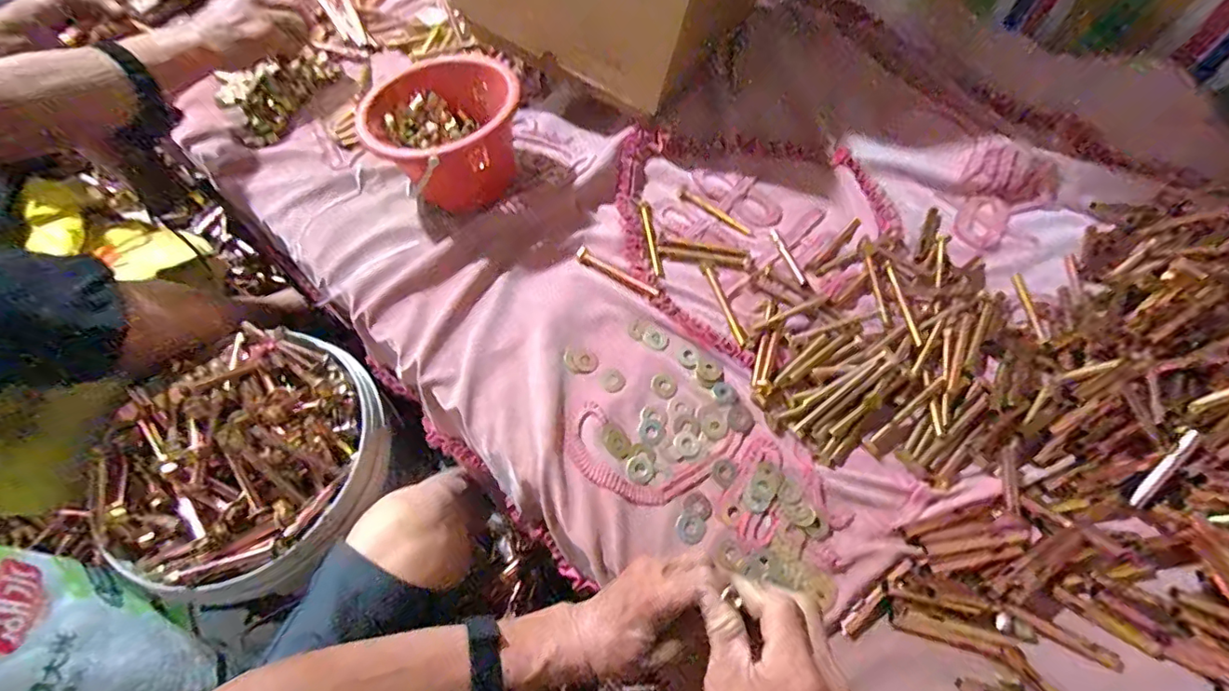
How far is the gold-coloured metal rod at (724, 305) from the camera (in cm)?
57.6
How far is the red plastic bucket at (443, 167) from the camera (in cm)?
61.6
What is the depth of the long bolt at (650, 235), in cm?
62.2
